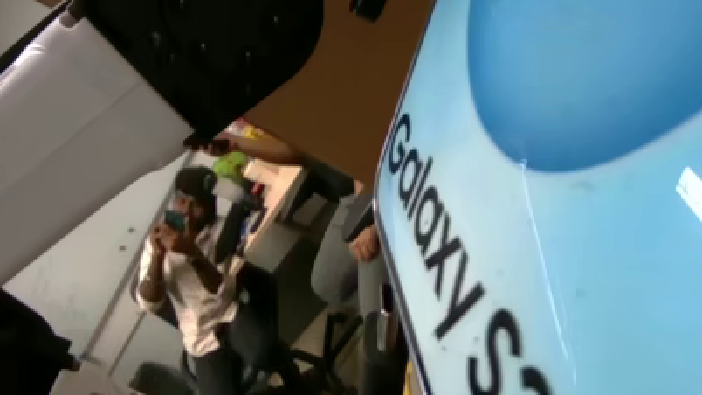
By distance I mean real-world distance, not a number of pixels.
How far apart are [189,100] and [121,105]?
0.075 ft

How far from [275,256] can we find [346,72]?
1.85 m

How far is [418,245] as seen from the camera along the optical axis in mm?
64

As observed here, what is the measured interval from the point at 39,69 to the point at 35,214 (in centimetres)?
5.7

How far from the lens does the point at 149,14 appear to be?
0.17m

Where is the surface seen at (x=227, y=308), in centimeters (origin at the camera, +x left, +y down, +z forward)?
(50.3, 45.7, 232.8)

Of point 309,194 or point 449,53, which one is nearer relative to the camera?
point 449,53

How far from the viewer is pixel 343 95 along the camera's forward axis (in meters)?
0.79

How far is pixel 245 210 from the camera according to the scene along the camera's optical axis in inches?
96.49

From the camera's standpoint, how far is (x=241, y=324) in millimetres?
2354

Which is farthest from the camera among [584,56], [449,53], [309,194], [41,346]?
[309,194]

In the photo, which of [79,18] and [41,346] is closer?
[79,18]

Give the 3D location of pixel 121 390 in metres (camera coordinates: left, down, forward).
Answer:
(0.129, 0.109, 0.319)

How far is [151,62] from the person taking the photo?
0.599 ft

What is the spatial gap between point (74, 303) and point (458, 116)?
132.46 inches

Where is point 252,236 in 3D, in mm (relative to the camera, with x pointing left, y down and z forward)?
(394, 160, 2296)

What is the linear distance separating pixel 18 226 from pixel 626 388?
230 mm

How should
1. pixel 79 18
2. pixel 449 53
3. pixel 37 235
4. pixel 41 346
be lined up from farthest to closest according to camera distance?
pixel 41 346
pixel 37 235
pixel 79 18
pixel 449 53

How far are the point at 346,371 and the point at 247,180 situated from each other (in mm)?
1011

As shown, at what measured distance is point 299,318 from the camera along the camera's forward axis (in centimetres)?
269.5

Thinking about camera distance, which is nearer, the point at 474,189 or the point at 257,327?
the point at 474,189

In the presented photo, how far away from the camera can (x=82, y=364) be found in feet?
1.04

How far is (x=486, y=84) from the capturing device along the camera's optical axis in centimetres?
5.5
